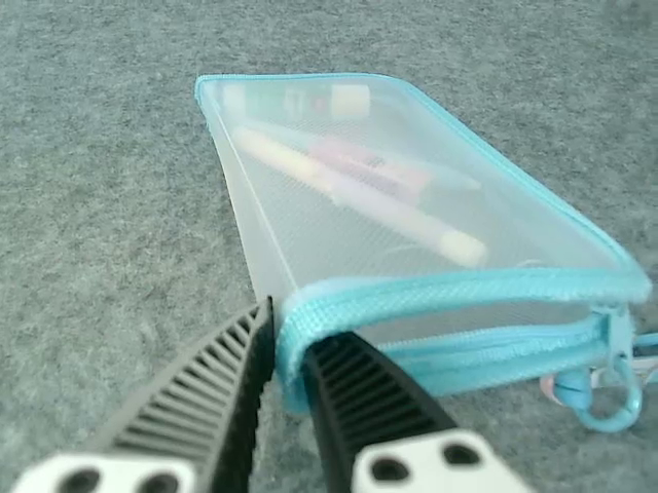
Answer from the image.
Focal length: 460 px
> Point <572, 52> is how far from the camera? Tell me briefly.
Looking through the camera, point <572, 52> is about 314 millimetres away.
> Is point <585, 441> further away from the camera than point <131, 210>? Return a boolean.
false
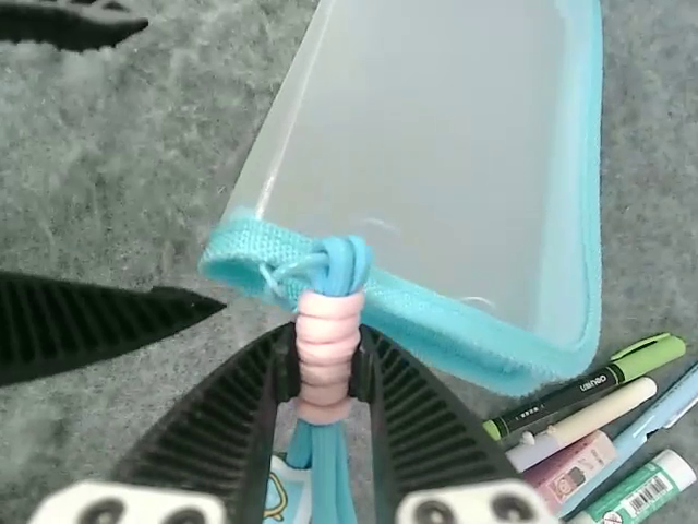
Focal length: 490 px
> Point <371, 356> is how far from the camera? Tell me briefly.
Looking through the camera, point <371, 356> is about 118 millimetres away.
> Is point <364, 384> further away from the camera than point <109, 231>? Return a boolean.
false
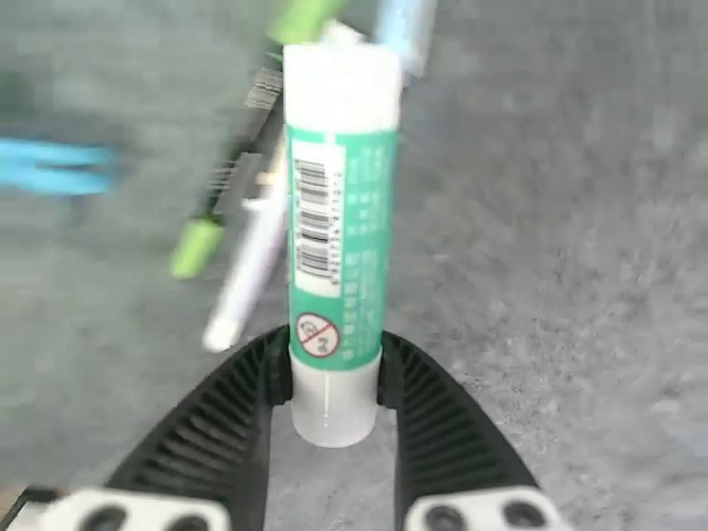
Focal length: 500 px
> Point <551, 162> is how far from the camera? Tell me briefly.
Looking through the camera, point <551, 162> is about 221 millimetres away.
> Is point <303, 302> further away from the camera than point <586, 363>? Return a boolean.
false
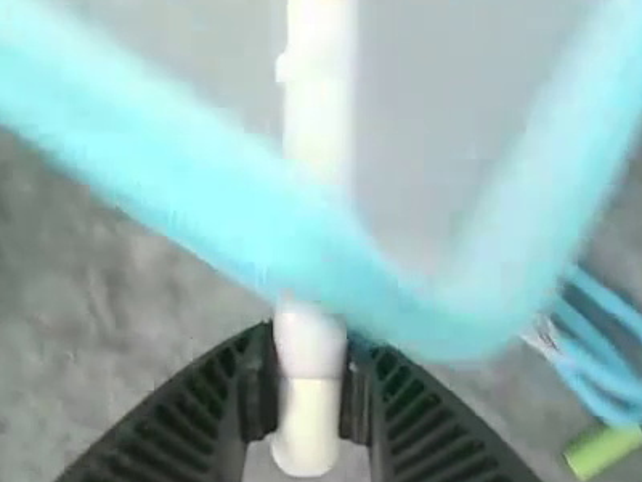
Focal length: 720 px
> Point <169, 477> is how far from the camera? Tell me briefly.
Looking through the camera, point <169, 477> is about 94 millimetres away.
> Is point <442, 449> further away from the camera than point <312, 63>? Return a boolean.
false
